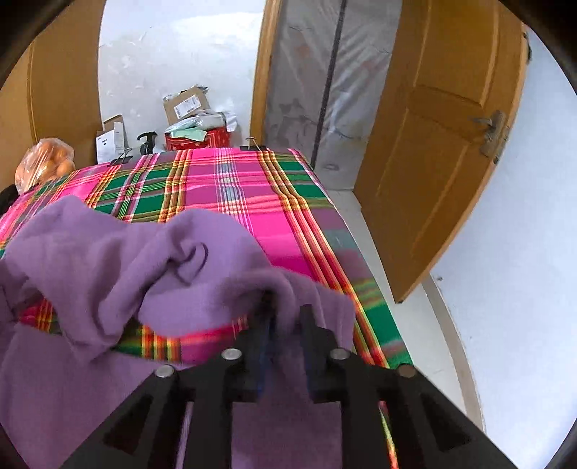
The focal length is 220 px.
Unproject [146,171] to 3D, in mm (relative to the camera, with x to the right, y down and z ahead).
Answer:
(-219, -128, 281)

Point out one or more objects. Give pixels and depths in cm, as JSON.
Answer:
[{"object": "wooden door", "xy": [432, 162], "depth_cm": 75.7}, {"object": "plaid cloth", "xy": [223, 188], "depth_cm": 26.7}]

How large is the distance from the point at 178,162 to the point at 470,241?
1.173m

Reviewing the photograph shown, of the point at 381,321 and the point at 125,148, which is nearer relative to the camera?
the point at 381,321

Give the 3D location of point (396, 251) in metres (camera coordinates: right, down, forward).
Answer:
(0.580, -0.009, 1.062)

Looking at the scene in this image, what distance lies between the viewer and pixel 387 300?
3.398 ft

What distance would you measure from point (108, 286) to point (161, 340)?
2.18 inches

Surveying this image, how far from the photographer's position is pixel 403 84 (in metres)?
0.862

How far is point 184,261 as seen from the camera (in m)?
0.145

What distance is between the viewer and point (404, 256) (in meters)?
0.987

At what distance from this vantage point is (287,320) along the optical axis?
0.107 metres

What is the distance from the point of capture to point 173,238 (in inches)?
5.68

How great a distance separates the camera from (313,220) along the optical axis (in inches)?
9.55

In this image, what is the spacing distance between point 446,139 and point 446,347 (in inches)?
38.87

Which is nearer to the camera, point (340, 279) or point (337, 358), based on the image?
point (337, 358)

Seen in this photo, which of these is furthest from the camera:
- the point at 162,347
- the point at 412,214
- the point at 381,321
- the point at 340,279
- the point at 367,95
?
the point at 367,95

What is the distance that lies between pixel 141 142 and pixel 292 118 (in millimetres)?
964

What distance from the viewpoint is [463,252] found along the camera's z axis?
0.842 meters
